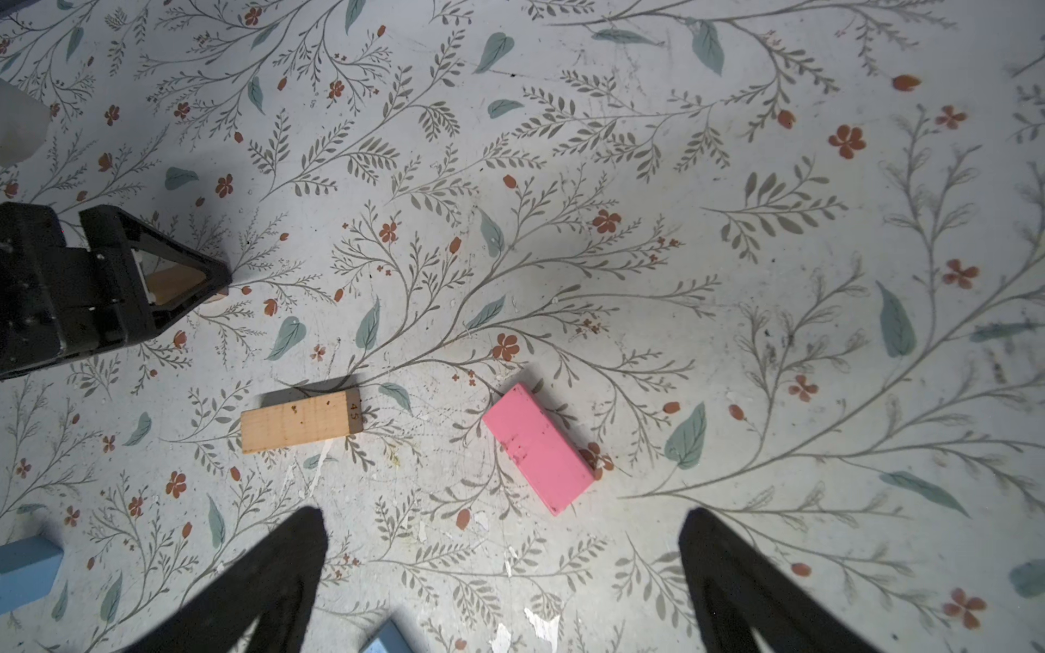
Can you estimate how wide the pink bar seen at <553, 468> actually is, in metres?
0.028 metres
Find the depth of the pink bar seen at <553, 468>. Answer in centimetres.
18.9 centimetres
